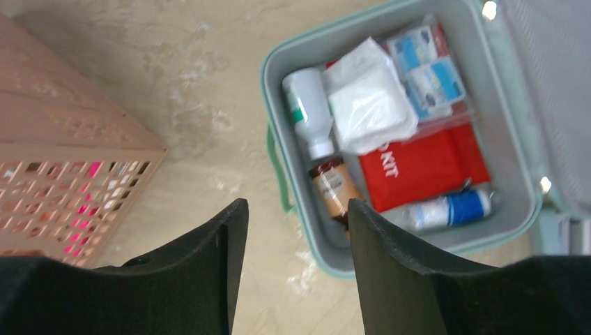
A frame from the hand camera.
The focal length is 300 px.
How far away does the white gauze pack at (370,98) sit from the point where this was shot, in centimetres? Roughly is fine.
about 33 centimetres
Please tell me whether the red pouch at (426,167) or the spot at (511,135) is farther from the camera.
the red pouch at (426,167)
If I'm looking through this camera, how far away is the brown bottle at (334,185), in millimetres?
about 336 millimetres
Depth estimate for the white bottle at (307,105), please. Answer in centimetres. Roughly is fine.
about 34 centimetres
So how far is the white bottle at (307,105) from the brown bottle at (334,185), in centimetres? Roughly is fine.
about 9 centimetres
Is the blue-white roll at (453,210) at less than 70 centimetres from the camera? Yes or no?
yes
